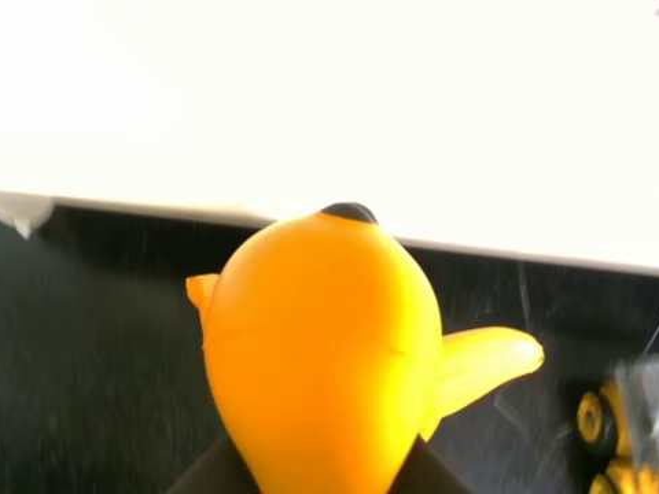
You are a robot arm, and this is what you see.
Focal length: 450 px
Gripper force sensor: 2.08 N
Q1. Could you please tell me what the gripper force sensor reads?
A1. It reads 2.08 N.

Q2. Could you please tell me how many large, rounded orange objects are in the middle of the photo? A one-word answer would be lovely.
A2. One

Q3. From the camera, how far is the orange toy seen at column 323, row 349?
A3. Looks like 6.7 centimeters.

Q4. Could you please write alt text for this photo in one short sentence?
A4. A rounded orange object with a dark tip is seen close up against a dark surface and a bright white area.

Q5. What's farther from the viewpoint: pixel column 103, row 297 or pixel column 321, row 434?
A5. Pixel column 103, row 297 is the farther one.

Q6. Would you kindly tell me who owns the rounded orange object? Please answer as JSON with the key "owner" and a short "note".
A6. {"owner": null, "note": "The photo can't show who owns it."}

